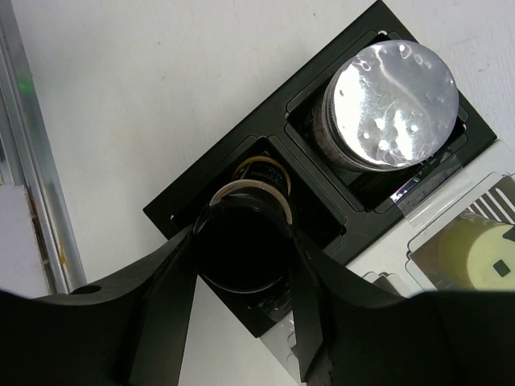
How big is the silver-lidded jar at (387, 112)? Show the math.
Real size: about 5.6 cm
Opposite edges: (347, 60), (424, 160)
Apparent size = sqrt((424 - 347)^2 + (160 - 60)^2) = 126 px
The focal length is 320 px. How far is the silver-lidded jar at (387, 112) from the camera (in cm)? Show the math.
Distance from the camera = focal length * real size / apparent size = 320 * 5.6 / 126 = 14.2 cm
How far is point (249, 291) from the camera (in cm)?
13.5
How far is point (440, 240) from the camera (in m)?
0.20
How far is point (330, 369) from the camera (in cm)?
7.1
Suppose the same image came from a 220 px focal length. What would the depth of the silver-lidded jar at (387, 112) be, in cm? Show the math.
Distance from the camera = focal length * real size / apparent size = 220 * 5.6 / 126 = 9.8 cm
